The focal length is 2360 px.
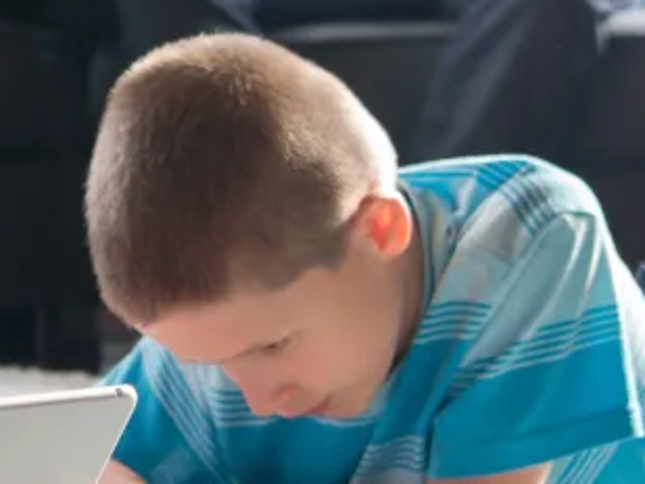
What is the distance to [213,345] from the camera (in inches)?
44.3

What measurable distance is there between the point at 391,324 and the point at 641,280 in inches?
18.7

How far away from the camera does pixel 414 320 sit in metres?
1.23

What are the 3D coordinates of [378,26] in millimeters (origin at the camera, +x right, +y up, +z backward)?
(51, 203, -2240)

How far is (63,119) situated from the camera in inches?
89.3

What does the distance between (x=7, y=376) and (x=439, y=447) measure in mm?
1025

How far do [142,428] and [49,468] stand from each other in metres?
0.52

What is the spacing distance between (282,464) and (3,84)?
0.95 metres

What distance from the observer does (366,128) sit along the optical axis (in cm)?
120

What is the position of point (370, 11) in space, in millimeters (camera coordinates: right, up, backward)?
(45, 225, -2322)

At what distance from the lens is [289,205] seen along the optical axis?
43.9 inches

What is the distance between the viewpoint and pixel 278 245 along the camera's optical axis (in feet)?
3.66

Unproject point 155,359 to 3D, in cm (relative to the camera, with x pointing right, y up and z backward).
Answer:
(-10, -7, -134)

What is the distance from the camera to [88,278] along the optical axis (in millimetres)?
2284

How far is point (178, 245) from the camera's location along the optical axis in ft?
3.60

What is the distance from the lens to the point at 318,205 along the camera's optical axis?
1.13 m

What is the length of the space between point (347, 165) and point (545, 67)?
37.2 inches
